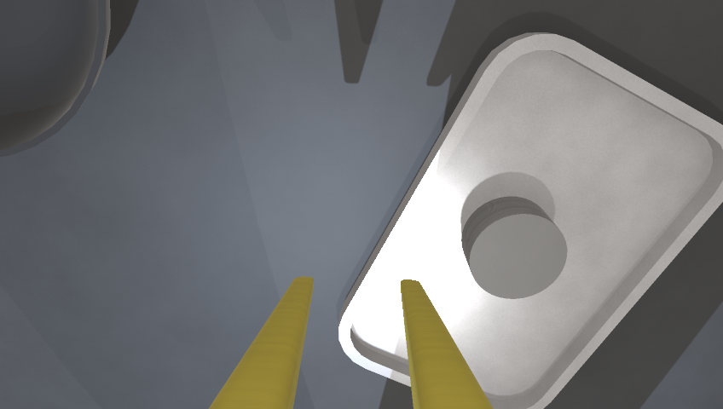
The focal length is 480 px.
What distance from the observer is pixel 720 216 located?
27.0cm

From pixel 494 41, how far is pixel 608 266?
0.481 ft

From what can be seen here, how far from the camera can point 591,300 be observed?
11.39 inches

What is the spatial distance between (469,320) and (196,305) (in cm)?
16.9

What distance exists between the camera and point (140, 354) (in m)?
0.314

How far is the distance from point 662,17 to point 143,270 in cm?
30.9

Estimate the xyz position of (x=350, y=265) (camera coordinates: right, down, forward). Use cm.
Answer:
(-0.6, 3.6, 28.6)

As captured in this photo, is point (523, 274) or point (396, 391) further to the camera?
point (396, 391)

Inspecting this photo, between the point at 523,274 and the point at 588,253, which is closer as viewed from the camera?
the point at 523,274

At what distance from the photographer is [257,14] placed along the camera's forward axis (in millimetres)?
233

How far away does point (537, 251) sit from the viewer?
0.821 feet

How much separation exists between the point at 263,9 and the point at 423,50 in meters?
0.080

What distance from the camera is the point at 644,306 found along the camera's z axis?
294 millimetres

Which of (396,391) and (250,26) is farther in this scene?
(396,391)

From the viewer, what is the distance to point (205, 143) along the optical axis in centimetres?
25.8

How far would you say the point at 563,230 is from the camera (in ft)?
0.891

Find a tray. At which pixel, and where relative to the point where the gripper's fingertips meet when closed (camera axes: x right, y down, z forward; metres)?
(582,173), offset (0.120, -0.044, 0.094)

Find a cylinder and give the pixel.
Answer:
(513, 248)

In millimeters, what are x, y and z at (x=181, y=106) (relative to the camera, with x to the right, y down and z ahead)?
(-94, -51, 251)
